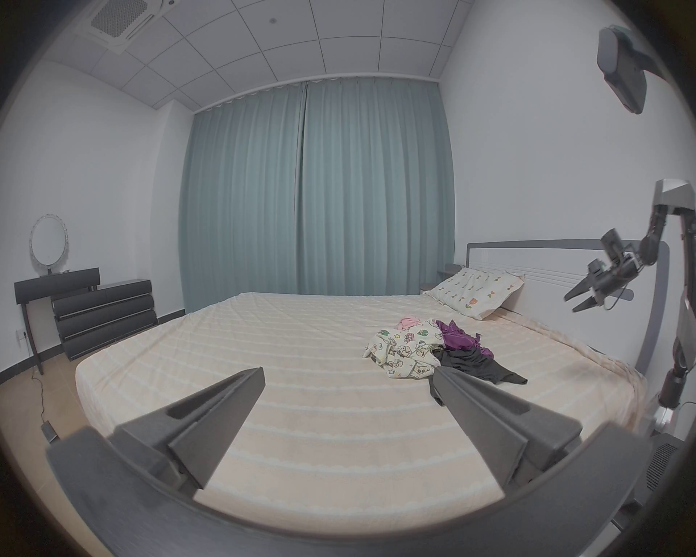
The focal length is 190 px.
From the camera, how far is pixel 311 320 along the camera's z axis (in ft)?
3.274

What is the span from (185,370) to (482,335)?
1160 mm

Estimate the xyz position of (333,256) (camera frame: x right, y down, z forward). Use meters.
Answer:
(-0.136, -0.216, 1.855)

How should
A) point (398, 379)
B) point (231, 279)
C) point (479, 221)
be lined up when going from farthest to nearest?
1. point (231, 279)
2. point (479, 221)
3. point (398, 379)

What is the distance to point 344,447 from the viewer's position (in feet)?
0.933

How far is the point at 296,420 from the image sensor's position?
0.348 m

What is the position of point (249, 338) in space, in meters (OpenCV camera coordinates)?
(-0.423, 0.259, 0.737)

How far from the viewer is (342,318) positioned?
3.318 feet

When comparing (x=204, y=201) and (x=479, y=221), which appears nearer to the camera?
(x=479, y=221)

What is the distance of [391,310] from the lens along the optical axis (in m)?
1.155

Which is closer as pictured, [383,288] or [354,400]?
[354,400]

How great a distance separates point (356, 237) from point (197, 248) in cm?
194.9

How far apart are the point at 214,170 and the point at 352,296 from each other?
7.301ft

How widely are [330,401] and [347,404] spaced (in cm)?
4.3

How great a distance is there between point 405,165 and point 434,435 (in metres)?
2.069

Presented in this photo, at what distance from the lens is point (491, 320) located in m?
0.870

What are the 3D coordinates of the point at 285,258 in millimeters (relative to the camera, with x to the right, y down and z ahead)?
(-632, -209, 1879)

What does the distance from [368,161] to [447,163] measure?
0.838m

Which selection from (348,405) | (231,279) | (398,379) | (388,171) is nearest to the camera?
(348,405)

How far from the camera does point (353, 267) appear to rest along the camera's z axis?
185.6 cm

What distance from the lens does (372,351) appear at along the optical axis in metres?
0.598

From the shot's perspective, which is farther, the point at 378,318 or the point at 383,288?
the point at 383,288

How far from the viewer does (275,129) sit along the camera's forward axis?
5.586 feet
